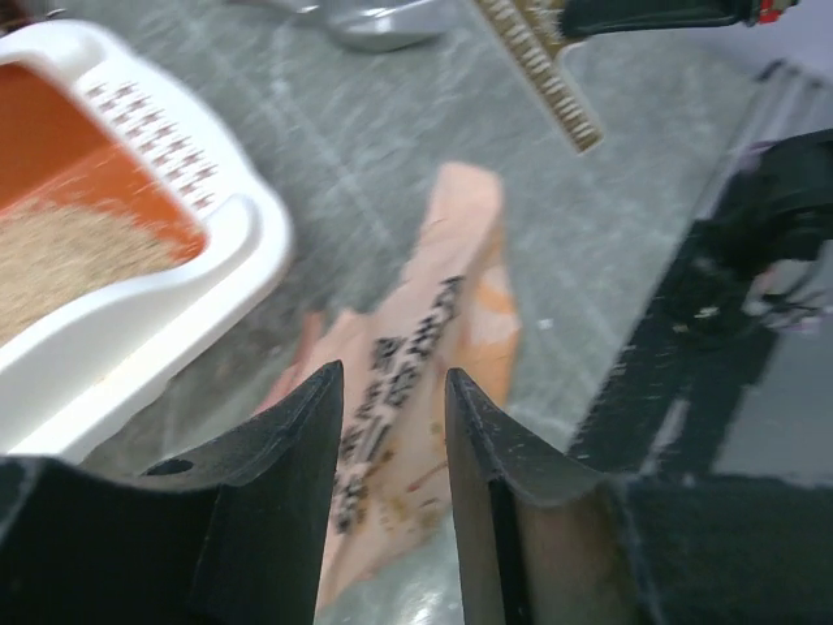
- Compute the depth of the crinkled tan printed plastic bag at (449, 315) in camera coordinates.
- 29.6 cm.
- Does the crinkled tan printed plastic bag appear on the left or right relative to the tool tip?
- From what I can see, right.
